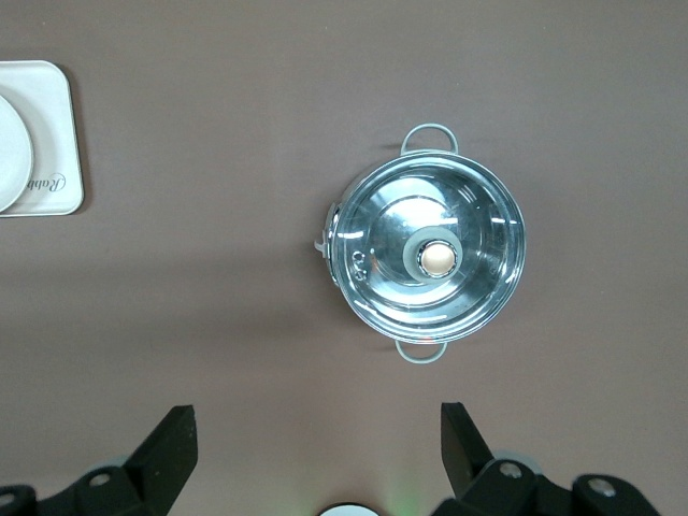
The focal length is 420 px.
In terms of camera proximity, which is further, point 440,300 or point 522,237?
point 440,300

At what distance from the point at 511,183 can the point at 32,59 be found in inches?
28.55

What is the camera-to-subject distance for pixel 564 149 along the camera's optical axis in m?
0.623

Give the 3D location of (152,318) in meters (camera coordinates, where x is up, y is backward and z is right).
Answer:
(-0.095, -0.664, -0.312)

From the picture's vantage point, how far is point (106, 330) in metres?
0.667

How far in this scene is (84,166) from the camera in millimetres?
623

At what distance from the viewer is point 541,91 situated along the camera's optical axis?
0.609 meters

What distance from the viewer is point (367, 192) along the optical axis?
52.6 centimetres

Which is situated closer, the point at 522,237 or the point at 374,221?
the point at 522,237

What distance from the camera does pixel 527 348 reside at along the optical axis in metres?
0.676

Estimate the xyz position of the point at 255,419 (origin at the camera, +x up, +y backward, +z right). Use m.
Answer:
(-0.269, -0.695, -0.153)

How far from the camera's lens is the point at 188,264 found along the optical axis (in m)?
0.650

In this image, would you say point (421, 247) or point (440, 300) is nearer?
point (421, 247)

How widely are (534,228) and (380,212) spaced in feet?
0.808

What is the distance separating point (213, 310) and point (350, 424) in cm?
29.7

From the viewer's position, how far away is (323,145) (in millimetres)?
620

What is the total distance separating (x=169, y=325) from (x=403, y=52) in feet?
1.810

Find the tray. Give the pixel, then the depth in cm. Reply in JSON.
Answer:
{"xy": [59, 140], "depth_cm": 61.2}
